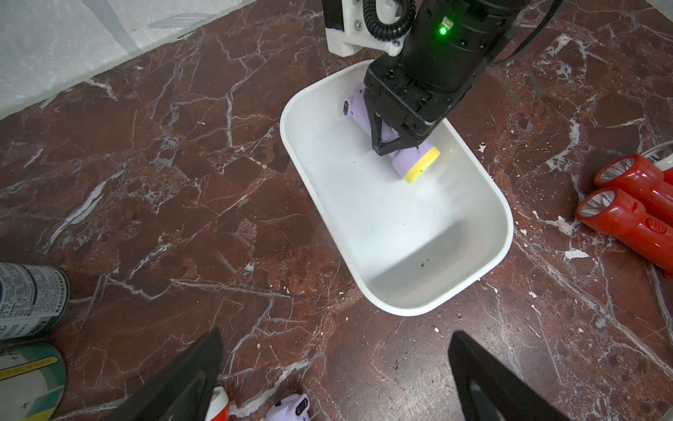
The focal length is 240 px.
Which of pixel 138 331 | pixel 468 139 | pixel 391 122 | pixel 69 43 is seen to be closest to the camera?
pixel 391 122

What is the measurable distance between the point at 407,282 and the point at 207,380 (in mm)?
222

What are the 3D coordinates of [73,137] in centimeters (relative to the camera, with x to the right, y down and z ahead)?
(-36.0, -9.2, 32.4)

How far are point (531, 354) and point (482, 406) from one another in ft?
0.813

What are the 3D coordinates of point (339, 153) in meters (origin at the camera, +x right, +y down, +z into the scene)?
(0.005, -0.068, 0.312)

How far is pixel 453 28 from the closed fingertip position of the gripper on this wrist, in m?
0.178

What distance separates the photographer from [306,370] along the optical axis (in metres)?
0.247

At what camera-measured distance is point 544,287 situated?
26.9 centimetres

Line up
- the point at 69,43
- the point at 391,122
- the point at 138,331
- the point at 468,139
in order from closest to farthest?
the point at 391,122
the point at 138,331
the point at 468,139
the point at 69,43

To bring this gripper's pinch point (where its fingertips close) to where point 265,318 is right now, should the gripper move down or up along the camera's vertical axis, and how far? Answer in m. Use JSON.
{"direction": "down", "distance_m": 0.063}

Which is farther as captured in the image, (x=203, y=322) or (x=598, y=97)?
(x=598, y=97)

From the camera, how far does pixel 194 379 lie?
7.8cm

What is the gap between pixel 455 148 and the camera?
0.267 meters

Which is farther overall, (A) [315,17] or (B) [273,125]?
(A) [315,17]

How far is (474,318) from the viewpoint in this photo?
0.260m

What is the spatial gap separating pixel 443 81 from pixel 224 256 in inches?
10.81

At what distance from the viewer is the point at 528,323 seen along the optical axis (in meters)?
0.258

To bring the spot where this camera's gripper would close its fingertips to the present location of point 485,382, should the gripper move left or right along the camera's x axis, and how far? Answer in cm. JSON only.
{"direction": "right", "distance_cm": 4.6}

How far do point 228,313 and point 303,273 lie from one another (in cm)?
9.1

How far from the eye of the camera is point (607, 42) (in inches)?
14.42

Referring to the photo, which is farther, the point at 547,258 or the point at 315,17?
the point at 315,17

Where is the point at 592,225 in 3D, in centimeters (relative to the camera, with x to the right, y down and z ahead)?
(29.4, 1.7, 26.9)

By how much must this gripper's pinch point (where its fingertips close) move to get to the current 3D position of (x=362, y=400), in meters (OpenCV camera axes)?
(0.028, 0.131, 0.144)

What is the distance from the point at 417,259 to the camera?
0.275 meters

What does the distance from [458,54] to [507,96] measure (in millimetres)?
256

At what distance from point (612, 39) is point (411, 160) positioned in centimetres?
41.1

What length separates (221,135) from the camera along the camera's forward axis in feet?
1.063
